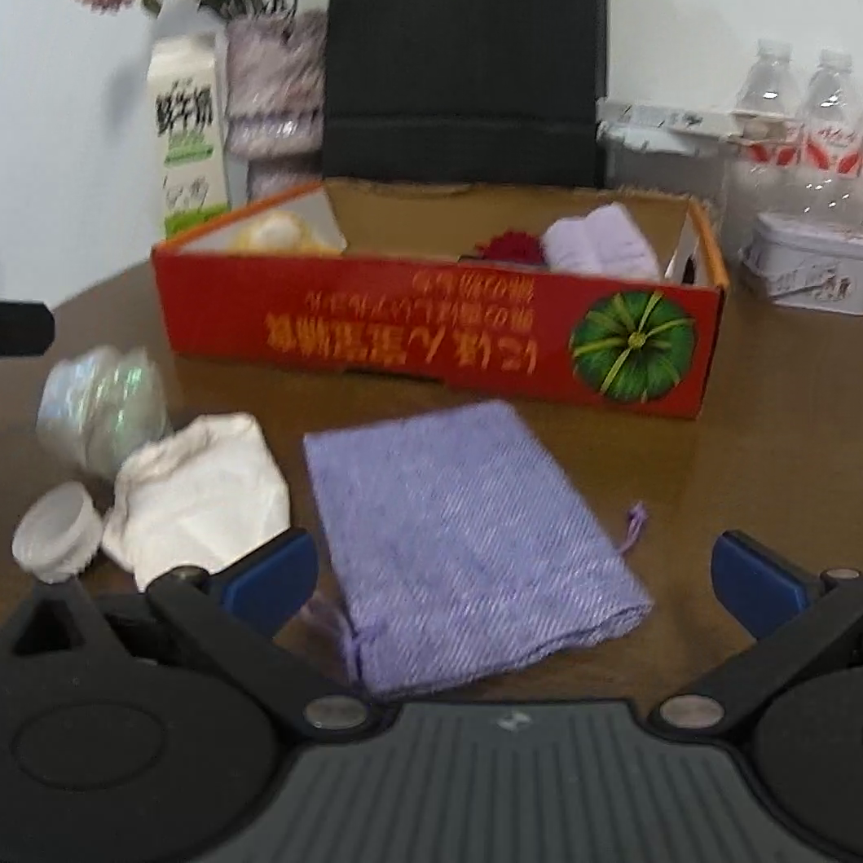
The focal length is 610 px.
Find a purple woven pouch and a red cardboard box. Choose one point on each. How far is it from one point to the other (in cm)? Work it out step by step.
Purple woven pouch: at (472, 563), depth: about 19.7 cm
Red cardboard box: at (394, 306), depth: about 29.8 cm
Difference in the image plane: about 11.0 cm
Depth difference = 29.8 - 19.7 = 10.1 cm
Straight-line distance = sqrt(difference in the image plane^2 + depth difference^2) = sqrt(11.0^2 + 10.1^2) = 14.9 cm
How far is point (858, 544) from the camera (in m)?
0.214
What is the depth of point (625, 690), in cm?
16.1
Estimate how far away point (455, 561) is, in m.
0.198
